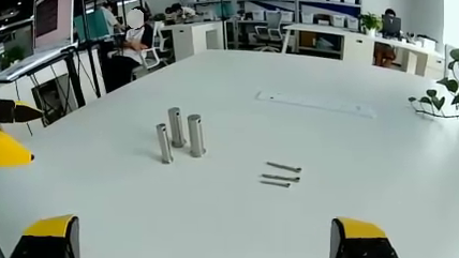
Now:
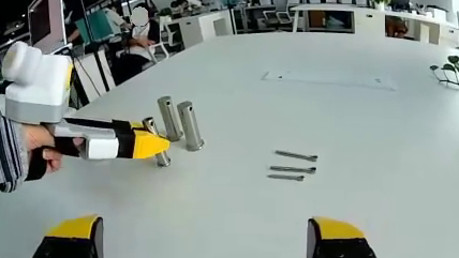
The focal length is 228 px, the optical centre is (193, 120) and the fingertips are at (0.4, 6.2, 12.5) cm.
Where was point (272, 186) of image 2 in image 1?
[263, 189]
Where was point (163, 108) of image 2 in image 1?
[172, 118]
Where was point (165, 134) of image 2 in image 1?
[171, 140]
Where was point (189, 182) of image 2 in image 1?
[193, 183]
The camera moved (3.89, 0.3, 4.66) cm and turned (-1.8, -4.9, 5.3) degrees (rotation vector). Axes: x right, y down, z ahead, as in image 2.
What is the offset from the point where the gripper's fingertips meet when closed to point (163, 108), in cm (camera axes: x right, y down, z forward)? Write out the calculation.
Match in image 1: (172, 118)
Lens distortion: small
Corrected for the turn = (172, 118) rotated by (1.8, 4.9, -5.3) degrees = (191, 112)
Shift in x = 191 - 163 = 28 px
Pixels from centre = 191 - 193 = -2 px
Depth = (focal length * move right - pixels from centre * move ahead) / shift = (228 * 3.89 - (-2) * 4.66) / 28 = (886.92 - (-9.32)) / 28 = 896.24 / 28 = 32.0 cm
Right of the camera = (x - centre x) * depth / focal length = (163 - 193) * 32.0 / 228 = -4.2 cm
Down from the camera = (y - centre y) * depth / focal length = (108 - 120) * 32.0 / 228 = -1.7 cm
Offset = (right, down, depth) - fingertips = (-4.2, -1.7, 32.0) - (0.4, 6.2, 12.5) = (-4.6, -7.9, 19.5) cm
Is that point where the fingertips would close? no
